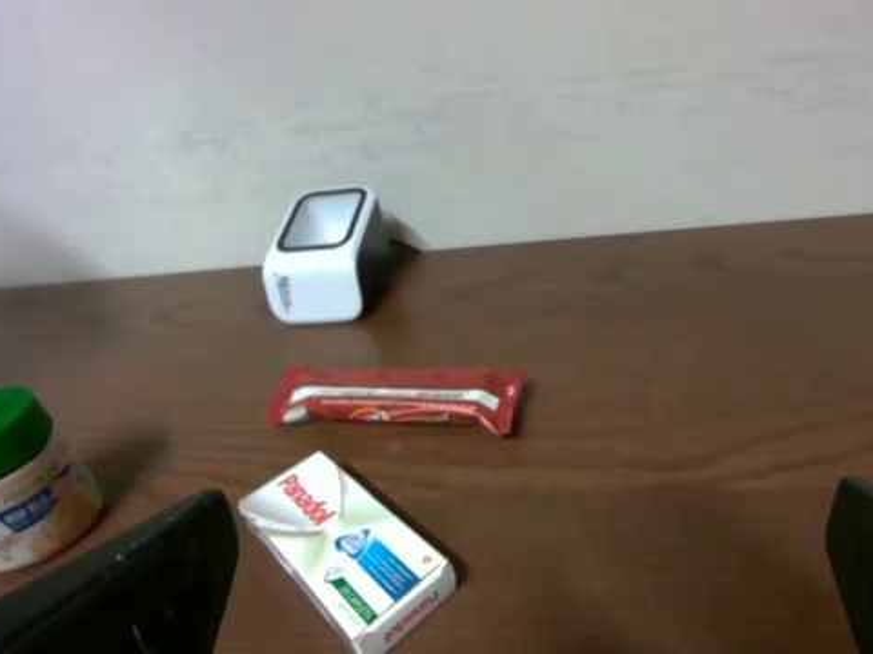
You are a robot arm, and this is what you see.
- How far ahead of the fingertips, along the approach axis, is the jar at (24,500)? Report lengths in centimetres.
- About 16.5 centimetres.
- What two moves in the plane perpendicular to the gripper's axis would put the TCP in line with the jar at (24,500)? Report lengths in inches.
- It's 10.2 inches left and 5.5 inches down.
